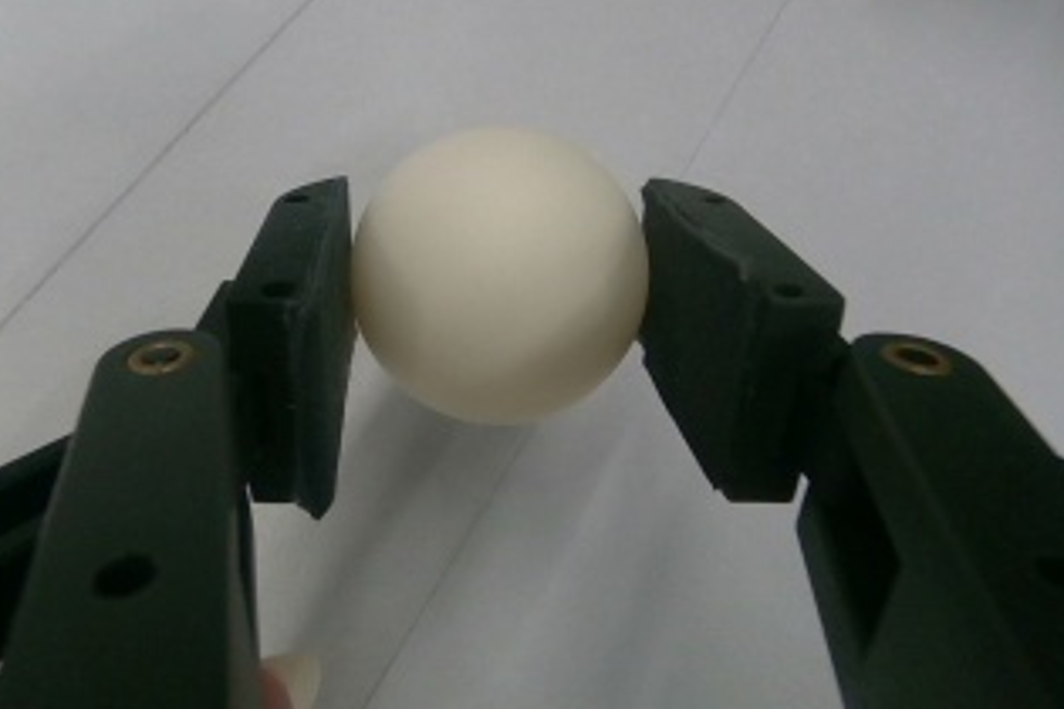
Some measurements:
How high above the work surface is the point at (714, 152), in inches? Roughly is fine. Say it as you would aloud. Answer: zero inches
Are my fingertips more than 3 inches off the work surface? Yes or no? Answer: no
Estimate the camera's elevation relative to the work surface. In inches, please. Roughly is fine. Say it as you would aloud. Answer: five inches
